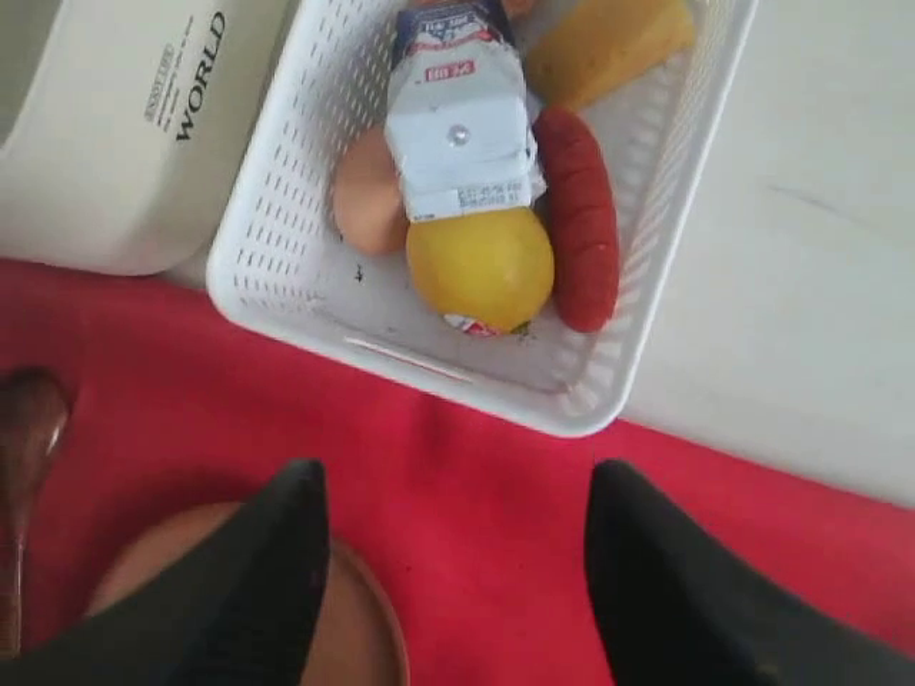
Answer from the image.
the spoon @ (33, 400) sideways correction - 0.19 metres left
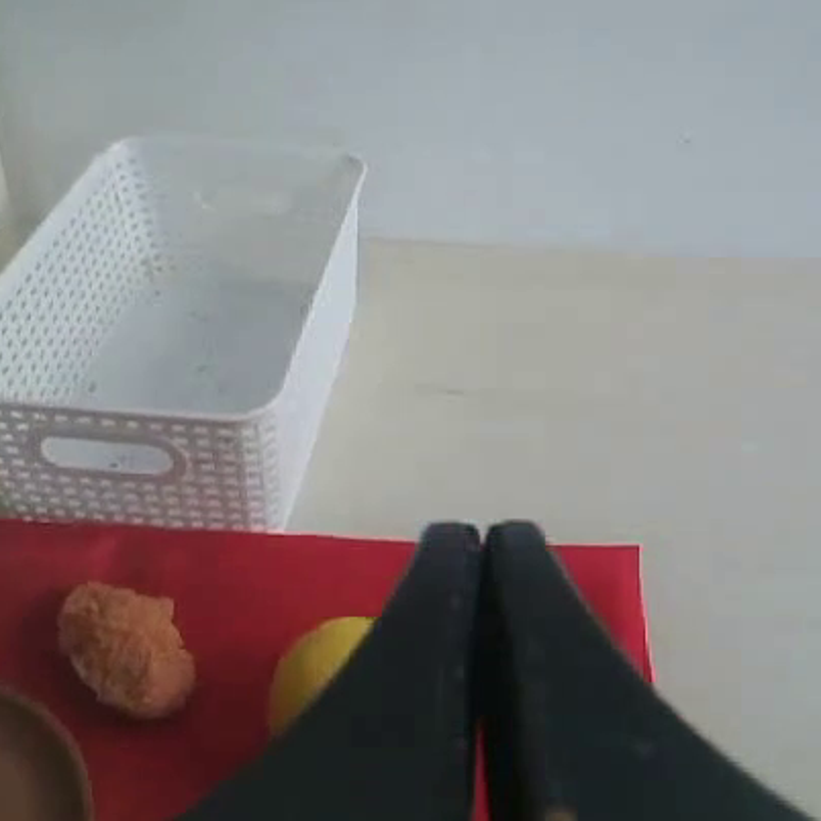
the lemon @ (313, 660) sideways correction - 0.06 metres left
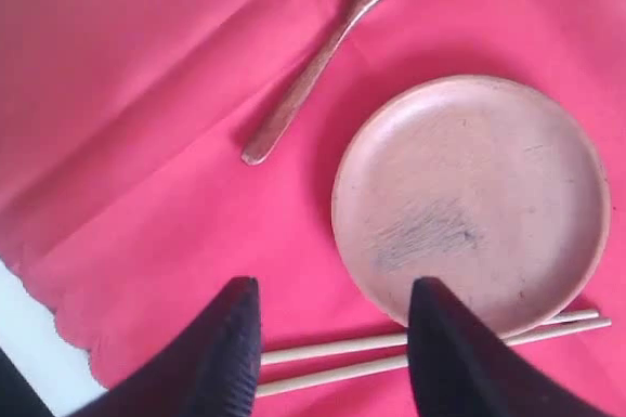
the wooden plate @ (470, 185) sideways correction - 0.08 metres right
